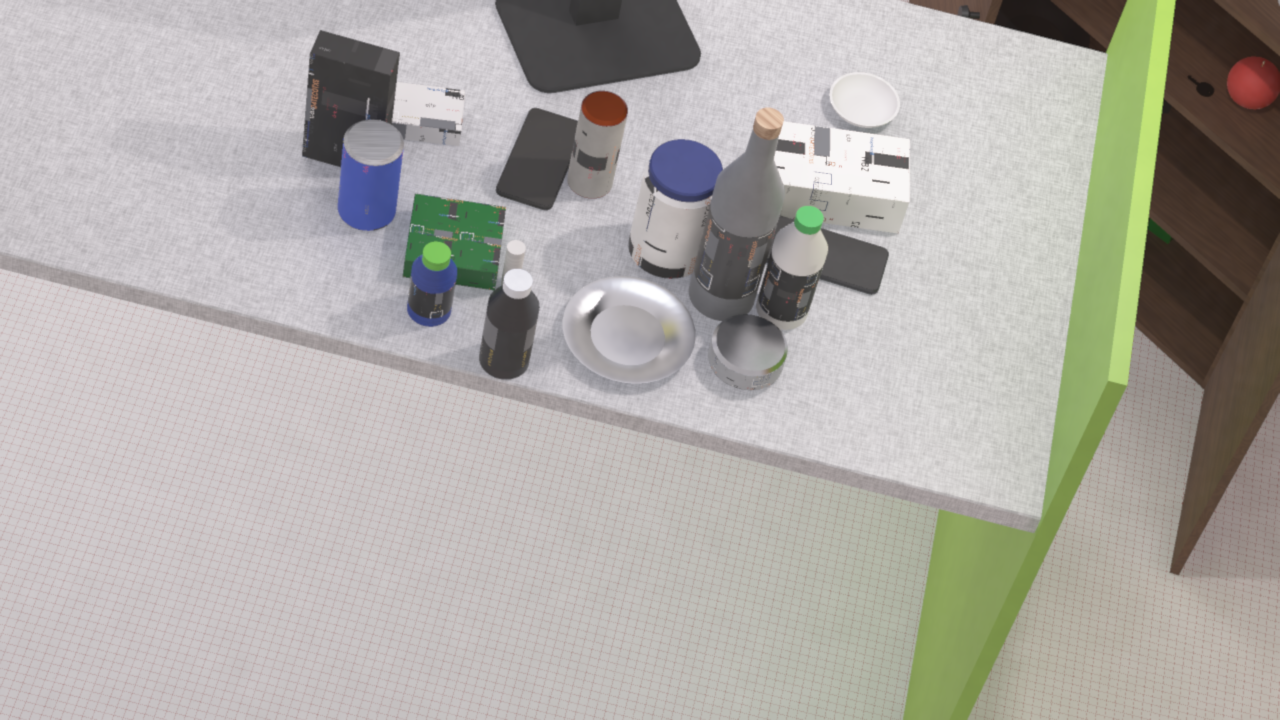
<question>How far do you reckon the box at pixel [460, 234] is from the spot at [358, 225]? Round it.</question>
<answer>0.1m.</answer>
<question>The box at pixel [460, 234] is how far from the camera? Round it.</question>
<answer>3.1m.</answer>
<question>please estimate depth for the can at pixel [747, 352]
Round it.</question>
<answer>3.1m.</answer>
